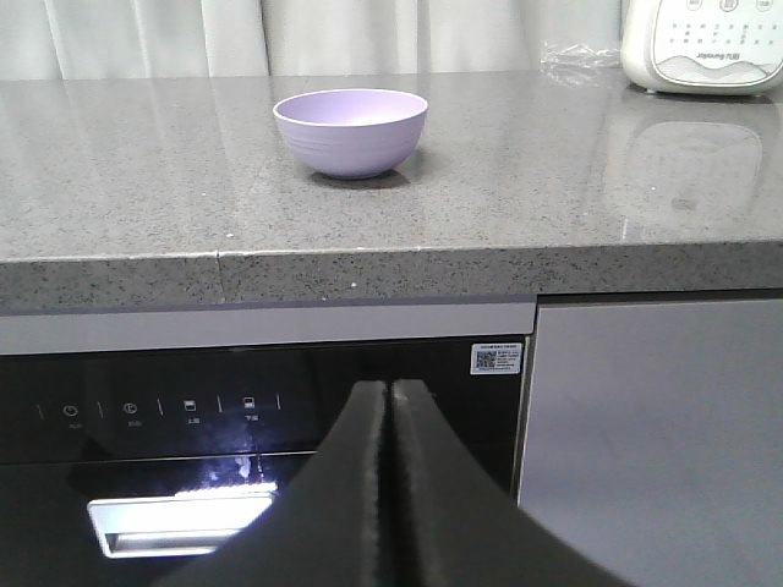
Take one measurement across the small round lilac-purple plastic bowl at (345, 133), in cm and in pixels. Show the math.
Actual size ≈ 11.7 cm
Edge pixels: (282, 133), (421, 133)
Size in the image = 421 − 282 = 139 px
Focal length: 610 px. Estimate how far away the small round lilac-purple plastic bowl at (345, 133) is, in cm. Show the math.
Depth = focal length × actual size ÷ size in the image = 610 × 11.7 ÷ 139 = 51.3 cm
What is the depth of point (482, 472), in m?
0.086
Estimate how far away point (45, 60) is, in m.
0.971
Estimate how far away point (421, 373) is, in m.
0.491
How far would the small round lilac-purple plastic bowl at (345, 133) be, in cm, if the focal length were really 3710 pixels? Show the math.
Depth = focal length × actual size ÷ size in the image = 3710 × 11.7 ÷ 139 = 312.3 cm
